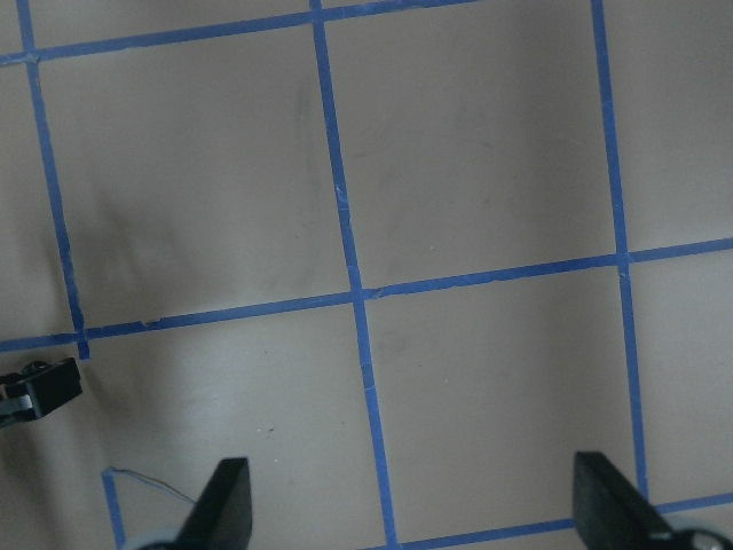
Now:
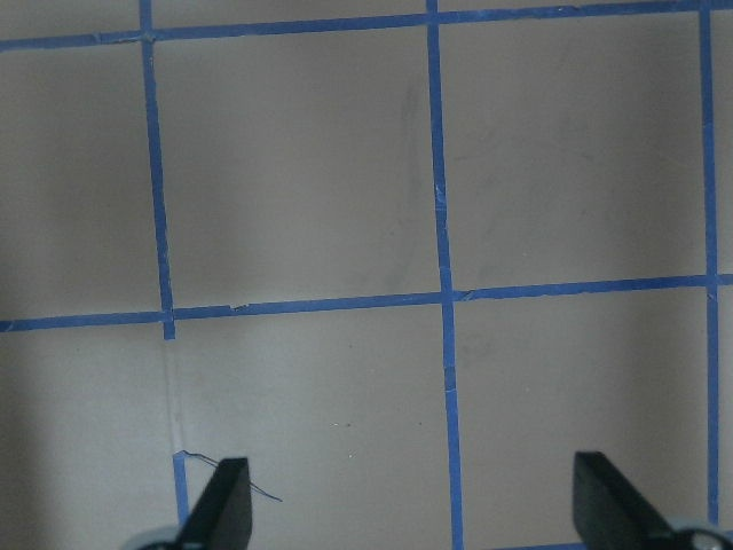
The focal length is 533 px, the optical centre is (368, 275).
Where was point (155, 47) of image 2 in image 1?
[39, 67]
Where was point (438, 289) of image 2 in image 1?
[347, 288]
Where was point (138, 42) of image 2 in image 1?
[22, 64]
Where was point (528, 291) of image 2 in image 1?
[438, 284]
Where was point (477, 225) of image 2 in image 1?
[381, 222]
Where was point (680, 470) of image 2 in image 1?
[606, 449]
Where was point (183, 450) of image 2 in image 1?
[110, 467]
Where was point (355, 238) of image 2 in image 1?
[260, 245]
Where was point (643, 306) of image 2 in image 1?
[554, 290]
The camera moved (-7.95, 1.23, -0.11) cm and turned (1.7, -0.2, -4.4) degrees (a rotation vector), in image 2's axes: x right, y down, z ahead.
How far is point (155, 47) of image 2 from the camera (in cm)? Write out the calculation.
Match in image 1: (39, 67)
Lens distortion: small
Without the rotation = (39, 67) rotated by (-1.7, 0.2, 4.4) degrees = (61, 61)
Parallax in x = 61 - 155 = -94 px
Pixels from centre = 61 - 368 = -307 px
Depth = (focal length * move right - pixels from centre * move ahead) / parallax = (533 * (-7.95) - (-307) * (-0.11)) / (-94) = (-4237.35 - 33.77) / (-94) = -4271.12 / (-94) = 45.4 cm
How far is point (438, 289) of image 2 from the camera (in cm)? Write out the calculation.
Match in image 1: (347, 288)
Lens distortion: small
Without the rotation = (347, 288) rotated by (-1.7, 0.2, 4.4) degrees = (347, 302)
Parallax in x = 347 - 438 = -91 px
Pixels from centre = 347 - 368 = -21 px
Depth = (focal length * move right - pixels from centre * move ahead) / parallax = (533 * (-7.95) - (-21) * (-0.11)) / (-91) = (-4237.35 - 2.31) / (-91) = -4239.66 / (-91) = 46.6 cm
